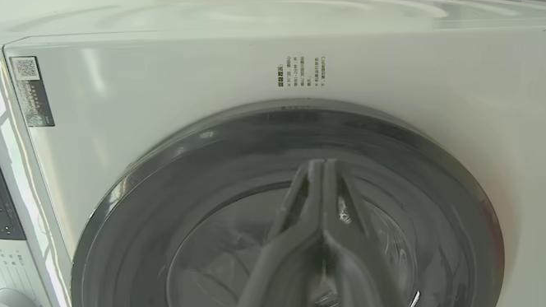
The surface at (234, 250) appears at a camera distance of 48.9 centimeters.
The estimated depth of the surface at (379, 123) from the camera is 39.4 centimeters.
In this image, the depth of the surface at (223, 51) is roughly 39.7 centimeters.
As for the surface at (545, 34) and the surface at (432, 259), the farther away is the surface at (432, 259).
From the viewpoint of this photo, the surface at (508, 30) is 37.5 centimeters away.
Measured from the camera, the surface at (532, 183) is 43.2 centimeters away.
